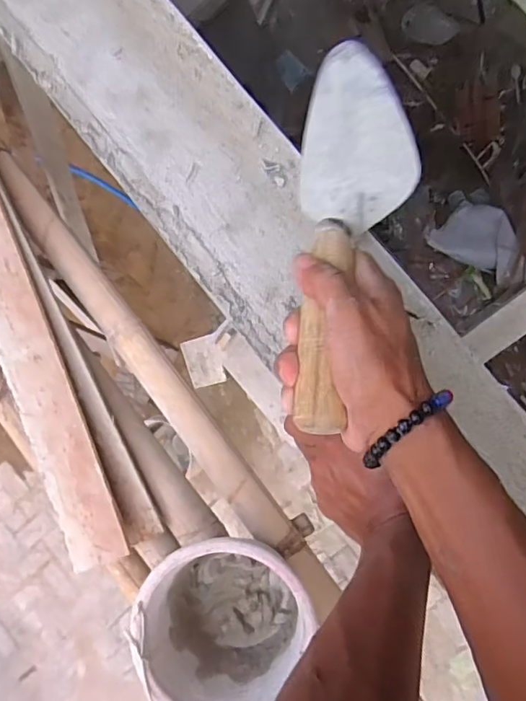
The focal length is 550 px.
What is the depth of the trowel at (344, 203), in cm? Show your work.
Edge pixels: (354, 39), (342, 433)
Actual span ≈ 25.9 cm
Span in pixels = √((354 − 342)² + (433 − 39)²) = 394 px
Depth = focal length × actual span / span in pixels = 550 × 25.9 / 394 = 36.2 cm
